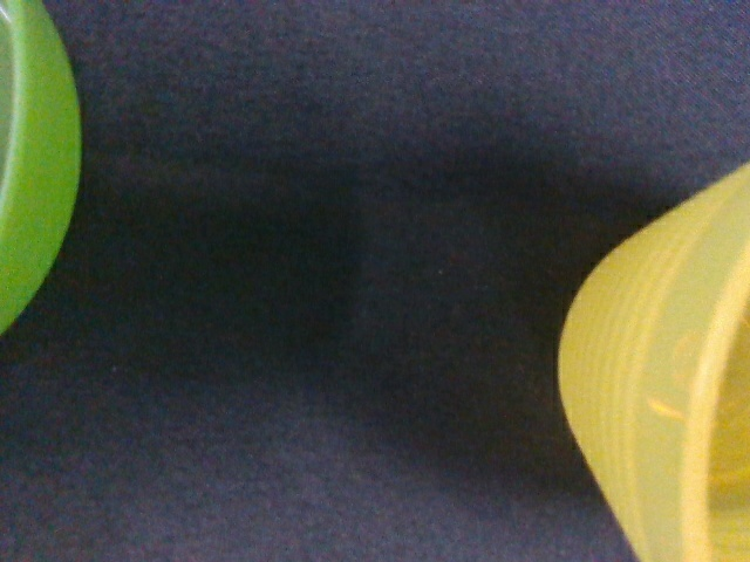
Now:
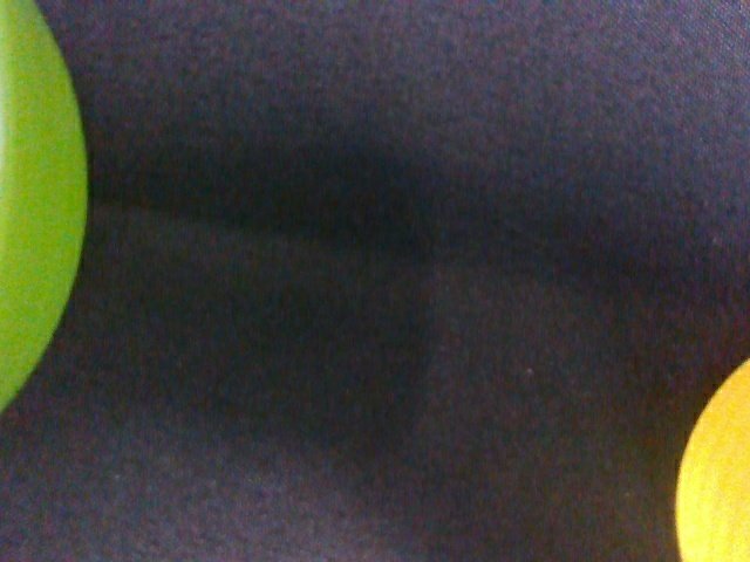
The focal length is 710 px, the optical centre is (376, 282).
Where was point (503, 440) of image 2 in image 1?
[421, 326]
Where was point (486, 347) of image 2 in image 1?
[405, 253]
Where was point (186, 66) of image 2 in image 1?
[157, 37]
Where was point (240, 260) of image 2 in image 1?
[206, 191]
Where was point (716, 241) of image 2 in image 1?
[582, 162]
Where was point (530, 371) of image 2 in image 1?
[440, 272]
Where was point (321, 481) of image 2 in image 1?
[278, 365]
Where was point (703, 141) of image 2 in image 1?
[570, 82]
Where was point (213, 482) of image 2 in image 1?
[192, 370]
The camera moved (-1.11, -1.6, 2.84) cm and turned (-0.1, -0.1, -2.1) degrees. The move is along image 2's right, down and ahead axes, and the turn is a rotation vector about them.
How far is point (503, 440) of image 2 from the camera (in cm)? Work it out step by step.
Same point in image 1: (421, 326)
Lens distortion: small
Corrected for the turn = (421, 326) rotated by (0.1, 0.1, 2.1) degrees = (421, 326)
Disparity in y = 326 - 440 = -114 px
Pixels from centre = 326 - 282 = 44 px
Depth = (focal length * move down - pixels from centre * move ahead) / disparity = (710 * (-1.6) - 44 * 2.84) / (-114) = (-1136 - 124.96) / (-114) = -1260.96 / (-114) = 11.1 cm
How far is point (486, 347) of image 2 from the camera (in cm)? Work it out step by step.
Same point in image 1: (405, 253)
Lens distortion: small
Corrected for the turn = (405, 253) rotated by (0.1, 0.1, 2.1) degrees = (407, 253)
Disparity in y = 253 - 347 = -94 px
Pixels from centre = 253 - 282 = -29 px
Depth = (focal length * move down - pixels from centre * move ahead) / disparity = (710 * (-1.6) - (-29) * 2.84) / (-94) = (-1136 - (-82.36)) / (-94) = -1053.64 / (-94) = 11.2 cm
